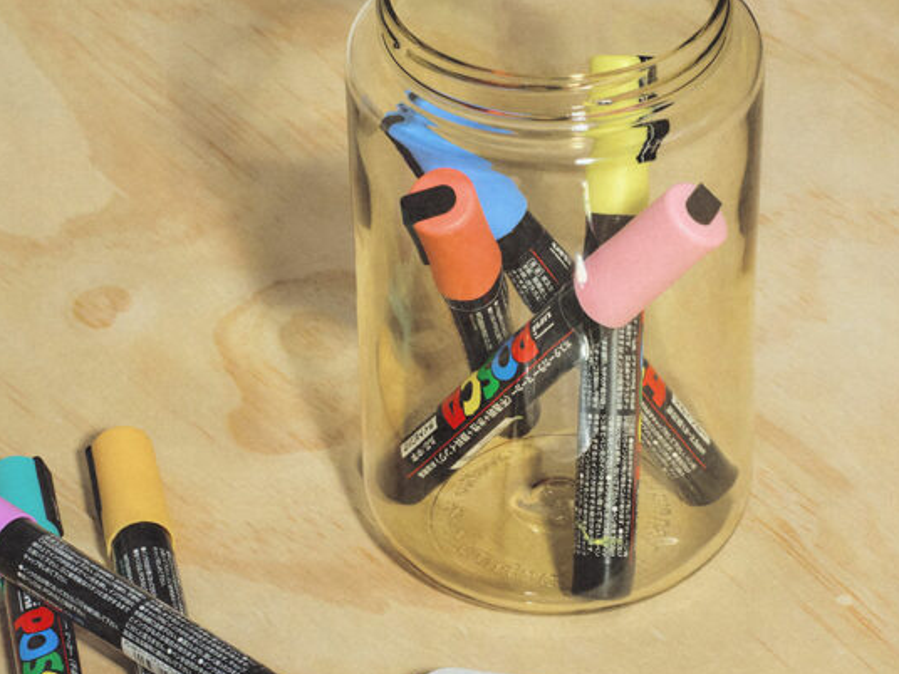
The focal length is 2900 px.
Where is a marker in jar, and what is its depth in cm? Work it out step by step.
Position in the image: (611, 366)
Edges: (601, 597), (621, 59)
Size in pixels = √((621 − 601)² + (597 − 59)²) = 538 px
Real size ≈ 14.9 cm
Depth = focal length × real size / size in pixels = 2900 × 14.9 / 538 = 80.3 cm
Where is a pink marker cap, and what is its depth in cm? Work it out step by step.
Position in the image: (649, 254)
Edges: (584, 311), (715, 197)
Size in pixels = √((715 − 584)² + (311 − 197)²) = 174 px
Real size ≈ 4.5 cm
Depth = focal length × real size / size in pixels = 2900 × 4.5 / 174 = 75.0 cm
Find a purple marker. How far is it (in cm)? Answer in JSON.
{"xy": [89, 594], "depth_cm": 79.1}
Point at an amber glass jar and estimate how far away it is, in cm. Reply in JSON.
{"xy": [554, 173], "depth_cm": 78.3}
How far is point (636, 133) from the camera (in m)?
0.777
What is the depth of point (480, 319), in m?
0.805
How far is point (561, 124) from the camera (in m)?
0.761
